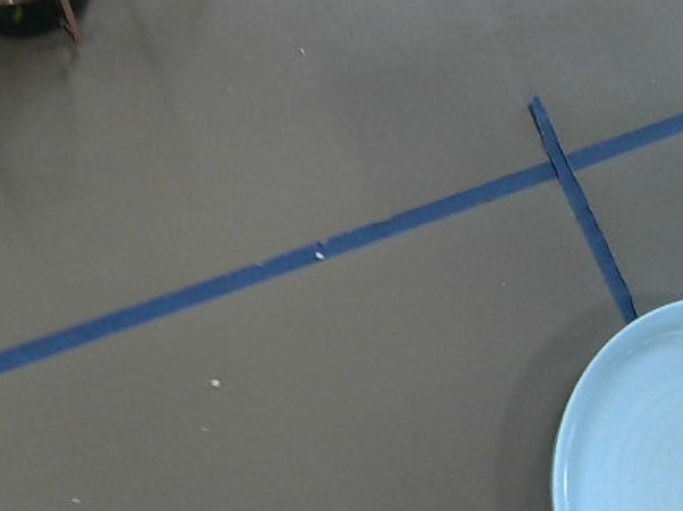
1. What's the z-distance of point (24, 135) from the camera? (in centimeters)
I'd say 35.1 cm.
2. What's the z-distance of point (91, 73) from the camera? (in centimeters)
I'd say 36.4 cm.
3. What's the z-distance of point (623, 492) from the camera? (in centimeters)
I'd say 36.0 cm.
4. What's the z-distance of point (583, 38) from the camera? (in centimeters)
I'd say 41.9 cm.
